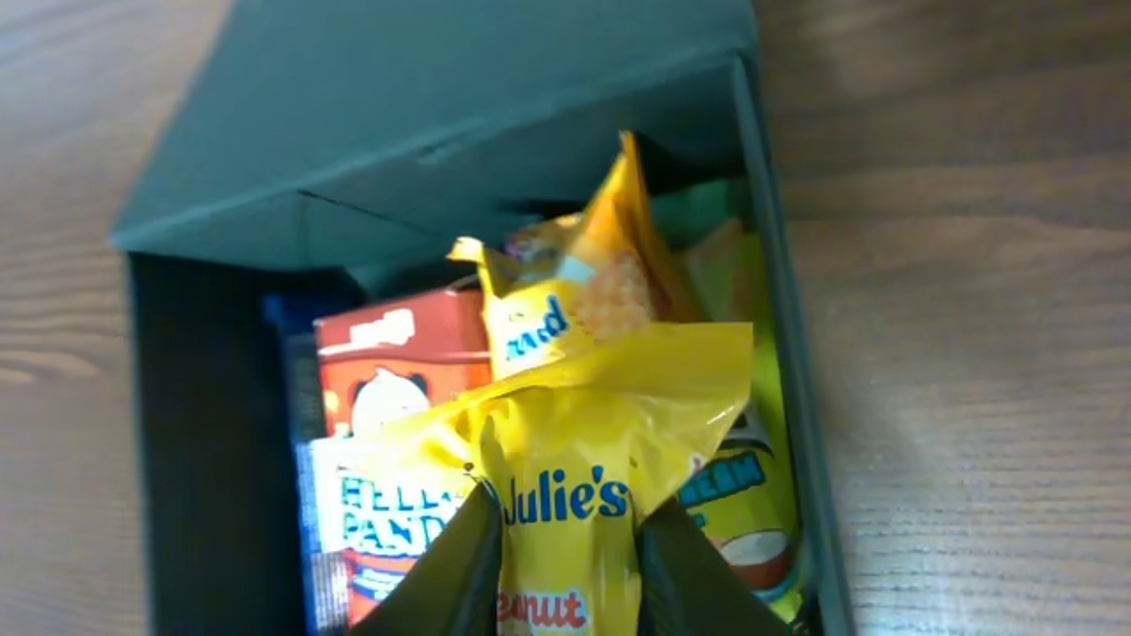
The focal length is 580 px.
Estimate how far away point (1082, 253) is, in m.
0.15
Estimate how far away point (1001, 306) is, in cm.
16.0
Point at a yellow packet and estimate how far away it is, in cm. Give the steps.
Location: (587, 281)
Edges: (484, 290), (655, 228)
Span in the image = √((655 - 484)² + (290 - 228)²) = 182 px
True span ≈ 4.6 cm
Depth = focal length · true span / span in the image = 580 · 4.6 / 182 = 14.7 cm
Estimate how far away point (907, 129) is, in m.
0.17
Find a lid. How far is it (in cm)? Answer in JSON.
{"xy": [382, 122], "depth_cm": 14.8}
